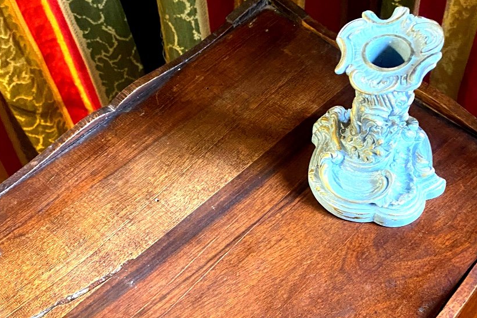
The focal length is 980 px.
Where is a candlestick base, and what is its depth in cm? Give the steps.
Pixel: (372, 171)
Edges: (314, 153), (440, 193)
Size in the image = √((440 - 314)² + (193 - 153)²) = 132 px
True size ≈ 10.7 cm
Distance = focal length × true size / size in the image = 980 × 10.7 / 132 = 79.4 cm
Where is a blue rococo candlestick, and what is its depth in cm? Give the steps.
Pixel: (379, 124)
Edges: (365, 219), (398, 7)
Size in the image = √((398 - 365)² + (219 - 7)²) = 215 px
True size ≈ 16.9 cm
Distance = focal length × true size / size in the image = 980 × 16.9 / 215 = 77.0 cm
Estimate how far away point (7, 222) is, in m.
0.83
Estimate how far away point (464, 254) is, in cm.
79.2
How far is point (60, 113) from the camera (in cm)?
107.6
